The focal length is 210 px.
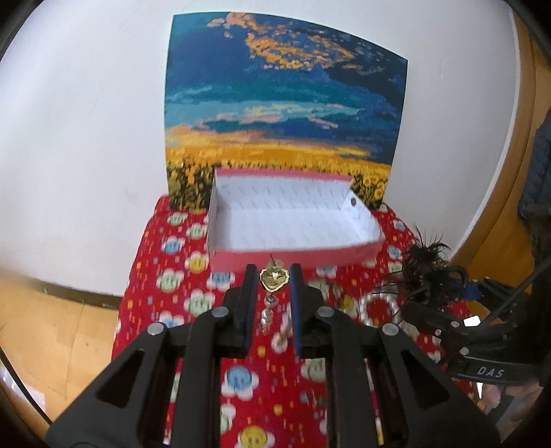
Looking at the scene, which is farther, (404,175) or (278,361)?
(404,175)

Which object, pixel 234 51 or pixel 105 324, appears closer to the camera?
pixel 234 51

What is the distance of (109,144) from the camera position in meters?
0.34

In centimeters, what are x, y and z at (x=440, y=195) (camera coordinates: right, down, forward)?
(62.2, -9.1, 59.6)

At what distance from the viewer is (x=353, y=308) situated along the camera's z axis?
26.2cm

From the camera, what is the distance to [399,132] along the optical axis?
0.44m

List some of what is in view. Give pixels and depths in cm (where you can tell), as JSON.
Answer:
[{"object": "gold drop earring", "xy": [273, 278], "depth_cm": 12.5}, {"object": "pink box", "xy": [296, 257], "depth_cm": 28.4}, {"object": "red flower-print cloth", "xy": [241, 379], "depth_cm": 17.5}, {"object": "clear bead bracelet", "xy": [379, 307]}]

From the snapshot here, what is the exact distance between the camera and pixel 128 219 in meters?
0.45

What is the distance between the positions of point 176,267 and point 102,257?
45.1 cm

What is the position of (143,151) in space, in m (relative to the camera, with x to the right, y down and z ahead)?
(-0.272, -0.144, 0.371)

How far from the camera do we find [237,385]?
0.17 m

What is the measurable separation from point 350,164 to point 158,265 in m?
0.41

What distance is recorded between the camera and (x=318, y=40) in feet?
0.91

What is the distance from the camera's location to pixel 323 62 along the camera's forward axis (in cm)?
30.4

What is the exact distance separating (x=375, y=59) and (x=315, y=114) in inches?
7.73

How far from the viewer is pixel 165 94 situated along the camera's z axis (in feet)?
0.94

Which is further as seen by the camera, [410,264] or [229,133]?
[229,133]

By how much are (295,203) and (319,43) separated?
0.33 metres
